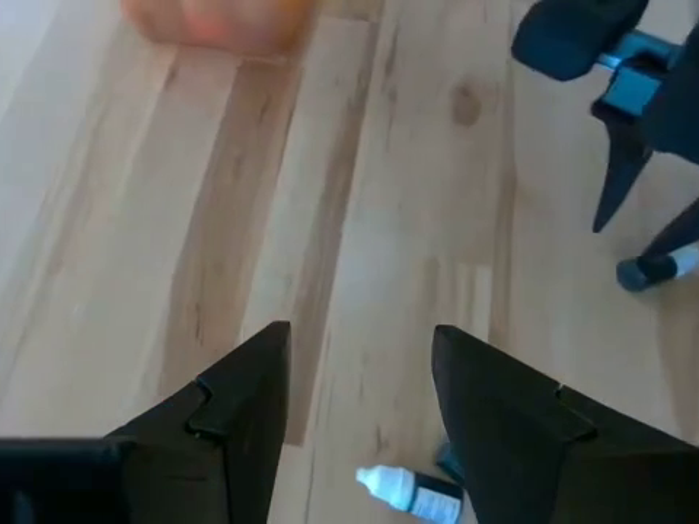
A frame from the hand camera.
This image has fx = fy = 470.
Tell me the distance from the viewpoint to the surface at <176, 418>.
A. 0.087 metres
B. 0.061 metres

B

Tell me the distance from the viewpoint to the surface at <310, 438>.
A. 0.111 metres
B. 0.235 metres

B

Tell me the distance from the viewpoint to the surface at <257, 176>.
A. 0.603 metres
B. 0.284 metres

B

Tell me the distance from the viewpoint to the surface at <546, 406>.
A. 0.012 metres
B. 0.039 metres
C. 0.022 metres
D. 0.070 metres

D

Tell me the distance from the viewpoint to the surface at <85, 115>.
A. 0.156 metres
B. 0.536 metres
C. 0.289 metres
D. 0.084 metres

C

Tell me the distance from the viewpoint to the surface at <351, 261>.
A. 0.270 metres
B. 0.126 metres

A

What's the z-distance of the surface at <5, 325> from the camera?
A. 0.242 metres
B. 0.117 metres
C. 1.034 metres
D. 0.500 metres

A

Give an estimate of the distance between the surface at <310, 438> and the surface at <257, 176>.
A. 0.153 metres
B. 0.099 metres

A

